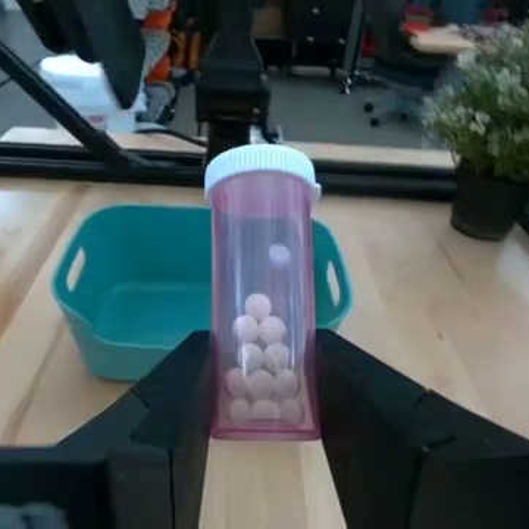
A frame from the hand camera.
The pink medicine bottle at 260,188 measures 0.02 m across.
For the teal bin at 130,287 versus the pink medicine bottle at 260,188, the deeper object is the teal bin.
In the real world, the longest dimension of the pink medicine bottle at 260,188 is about 0.06 m.
